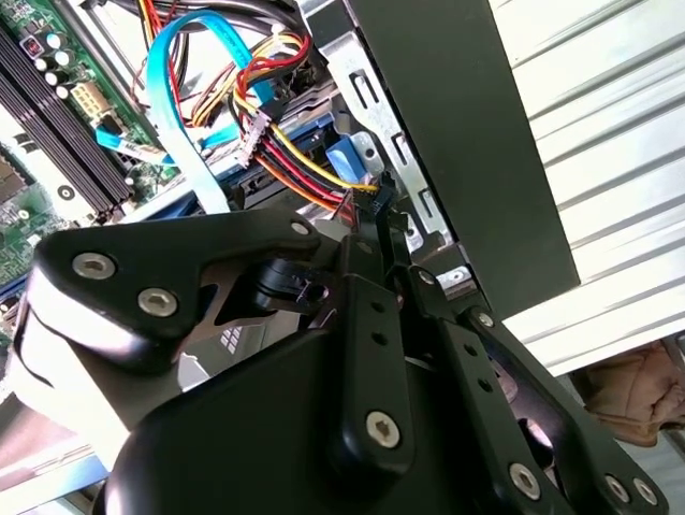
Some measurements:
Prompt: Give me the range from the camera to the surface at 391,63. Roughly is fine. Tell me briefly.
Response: About 13 centimeters.

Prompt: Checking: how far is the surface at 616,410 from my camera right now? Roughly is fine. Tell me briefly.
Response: It's about 68 centimeters away.

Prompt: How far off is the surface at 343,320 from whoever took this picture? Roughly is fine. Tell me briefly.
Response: It's 9 centimeters away.

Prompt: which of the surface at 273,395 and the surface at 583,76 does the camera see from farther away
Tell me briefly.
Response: That would be the surface at 583,76.

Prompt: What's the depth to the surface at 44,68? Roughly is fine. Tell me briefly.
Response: It's about 26 centimeters away.

